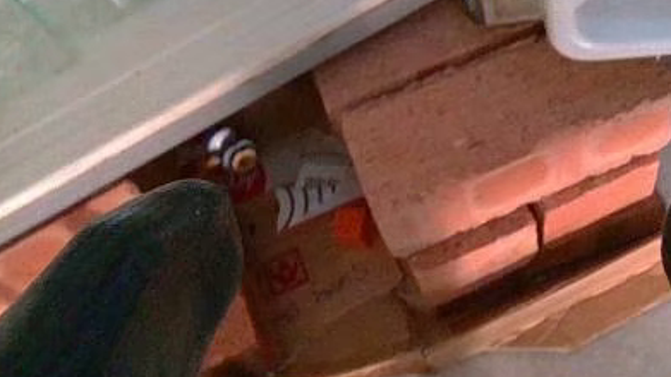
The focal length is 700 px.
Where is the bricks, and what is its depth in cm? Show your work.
Location: (493, 139)
Edges: (364, 188), (663, 67)
Span in the image = √((663 - 364)² + (188 - 67)²) = 323 px
True span ≈ 19.0 cm
Distance from the camera = focal length × true span / span in the image = 700 × 19.0 / 323 = 41.2 cm
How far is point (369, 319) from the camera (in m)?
0.56
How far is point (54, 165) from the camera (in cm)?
42.0
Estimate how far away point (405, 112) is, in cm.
43.3
